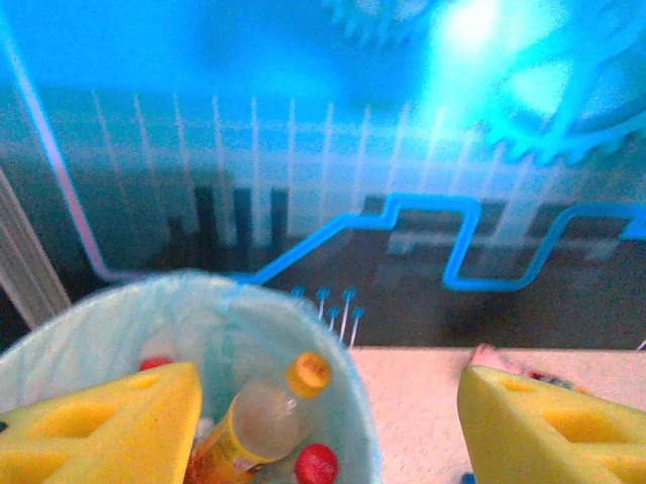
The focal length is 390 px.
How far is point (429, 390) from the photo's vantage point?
590 millimetres

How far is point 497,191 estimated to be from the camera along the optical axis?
0.458 meters

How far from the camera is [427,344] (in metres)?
0.642

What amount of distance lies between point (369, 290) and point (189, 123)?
1.054ft

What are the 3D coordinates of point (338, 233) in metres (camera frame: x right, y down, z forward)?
(0.020, -0.010, 0.491)

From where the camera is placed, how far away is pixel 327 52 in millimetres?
355

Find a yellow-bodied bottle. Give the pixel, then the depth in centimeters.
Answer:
(258,418), 31.0 centimeters

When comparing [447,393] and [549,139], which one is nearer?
[549,139]

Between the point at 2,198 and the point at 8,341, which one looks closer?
the point at 2,198

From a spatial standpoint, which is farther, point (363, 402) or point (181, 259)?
point (181, 259)

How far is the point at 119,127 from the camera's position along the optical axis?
0.391 m

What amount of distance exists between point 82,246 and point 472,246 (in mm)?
497

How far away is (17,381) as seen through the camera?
27.0 centimetres

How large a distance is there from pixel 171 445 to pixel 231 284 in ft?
0.805

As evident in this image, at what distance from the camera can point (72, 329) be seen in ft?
0.956

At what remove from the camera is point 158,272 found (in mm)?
521

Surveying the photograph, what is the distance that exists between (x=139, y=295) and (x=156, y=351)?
0.069m

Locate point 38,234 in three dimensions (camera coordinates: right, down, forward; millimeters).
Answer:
(-344, -9, 471)
